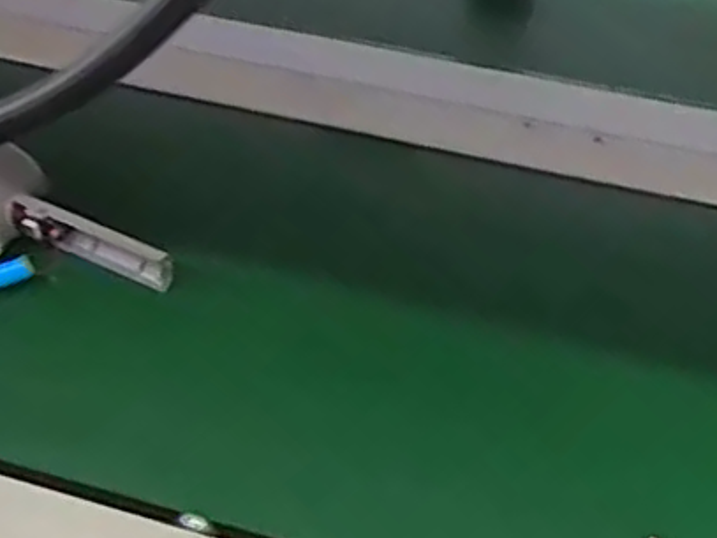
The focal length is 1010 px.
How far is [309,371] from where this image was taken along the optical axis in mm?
644

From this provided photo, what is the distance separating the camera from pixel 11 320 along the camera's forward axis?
61.9 cm

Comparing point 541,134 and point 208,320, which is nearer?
point 208,320

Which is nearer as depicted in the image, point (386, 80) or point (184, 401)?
point (184, 401)

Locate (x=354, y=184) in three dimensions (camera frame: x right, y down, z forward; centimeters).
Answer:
(-0.2, -5.5, 65.8)

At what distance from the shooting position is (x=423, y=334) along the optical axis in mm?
652

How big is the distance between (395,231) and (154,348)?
0.555 feet

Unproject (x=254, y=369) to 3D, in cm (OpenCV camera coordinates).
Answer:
(-6.6, 6.4, 63.7)

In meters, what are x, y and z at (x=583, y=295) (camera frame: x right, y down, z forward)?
(0.149, 0.017, 0.663)

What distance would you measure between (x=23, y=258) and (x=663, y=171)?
1.377 ft

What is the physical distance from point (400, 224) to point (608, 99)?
0.17 m

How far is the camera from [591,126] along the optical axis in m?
0.68

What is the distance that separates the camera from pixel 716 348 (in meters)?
0.66

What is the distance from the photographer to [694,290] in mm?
679

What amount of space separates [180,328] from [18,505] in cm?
14.4

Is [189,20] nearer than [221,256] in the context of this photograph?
No

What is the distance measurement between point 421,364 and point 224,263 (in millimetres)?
142

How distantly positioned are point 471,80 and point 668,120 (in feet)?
0.45

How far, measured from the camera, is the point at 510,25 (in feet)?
2.73

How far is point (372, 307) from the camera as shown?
0.65m

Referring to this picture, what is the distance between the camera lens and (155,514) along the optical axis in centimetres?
54.1
